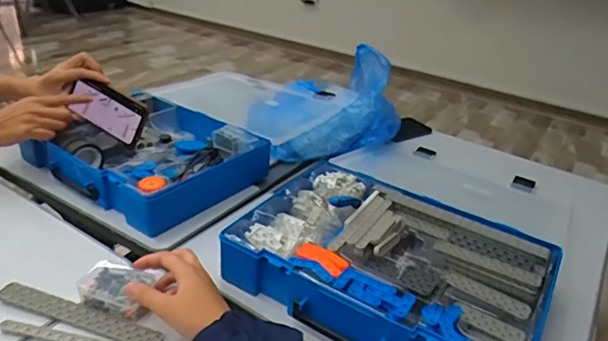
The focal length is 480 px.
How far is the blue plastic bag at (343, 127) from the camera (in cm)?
100.0
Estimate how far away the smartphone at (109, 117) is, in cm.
81.2
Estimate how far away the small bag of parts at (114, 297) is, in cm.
55.4
